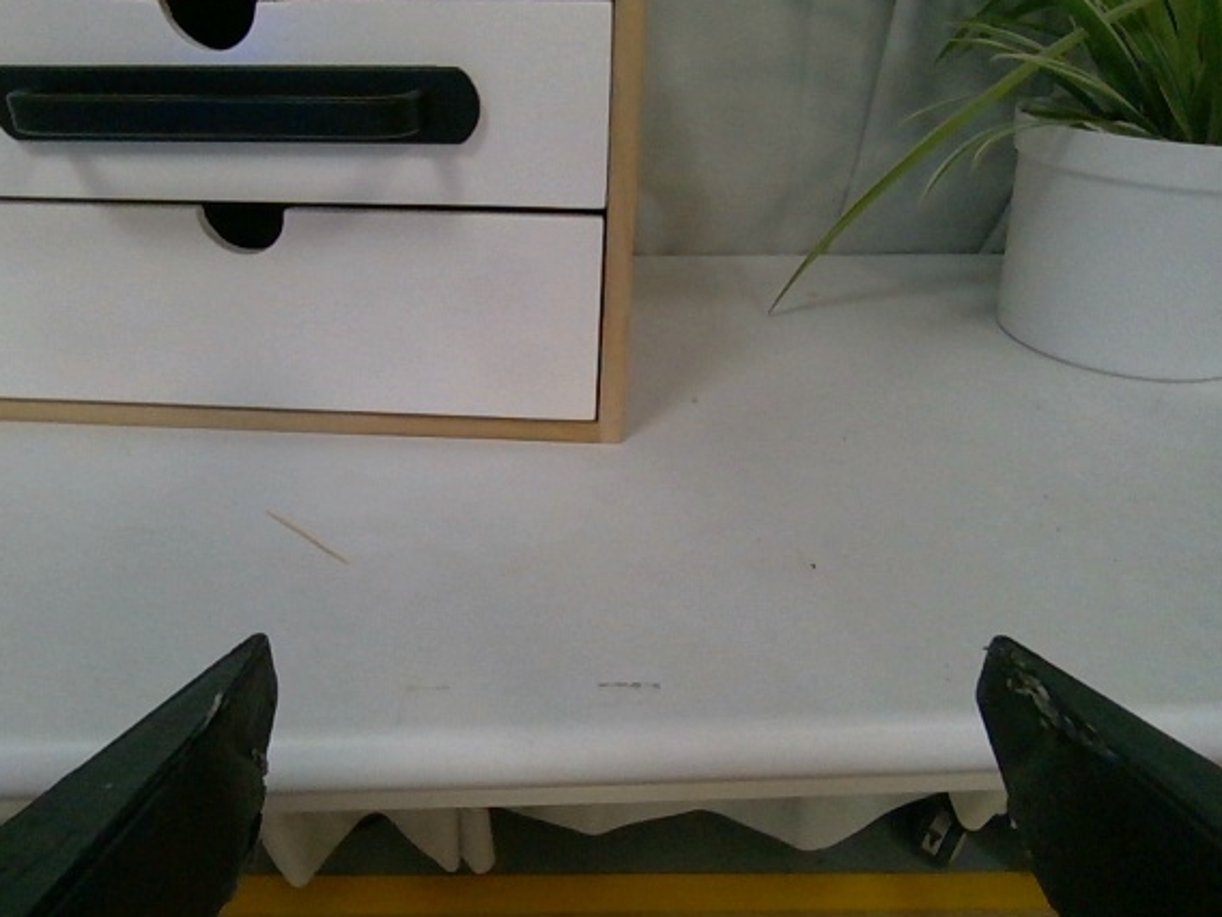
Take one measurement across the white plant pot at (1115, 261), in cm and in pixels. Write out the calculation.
True size ~ 13.2 cm
Edge pixels: (1109, 370), (1134, 139)
Size in pixels = sqrt((1134 - 1109)**2 + (370 - 139)**2) = 232 px
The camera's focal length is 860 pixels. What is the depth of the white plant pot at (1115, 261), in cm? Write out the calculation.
Distance = focal length * true size / size in pixels = 860 * 13.2 / 232 = 48.9 cm
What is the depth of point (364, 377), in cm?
41.1
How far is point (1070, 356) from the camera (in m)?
0.51
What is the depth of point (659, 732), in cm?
27.6
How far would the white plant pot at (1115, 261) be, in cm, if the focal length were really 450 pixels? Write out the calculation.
Distance = focal length * true size / size in pixels = 450 * 13.2 / 232 = 25.6 cm
